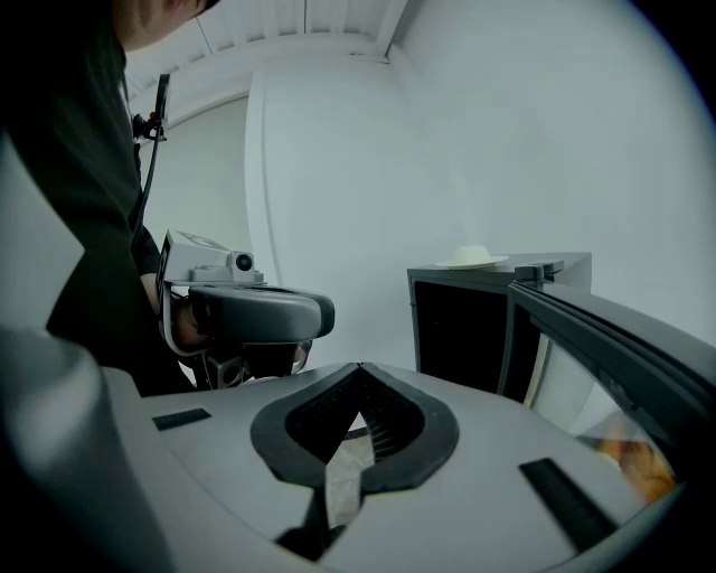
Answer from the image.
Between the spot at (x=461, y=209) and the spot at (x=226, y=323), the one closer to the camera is the spot at (x=226, y=323).
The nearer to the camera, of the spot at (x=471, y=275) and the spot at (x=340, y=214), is the spot at (x=471, y=275).
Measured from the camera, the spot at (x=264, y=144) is 676 mm away.
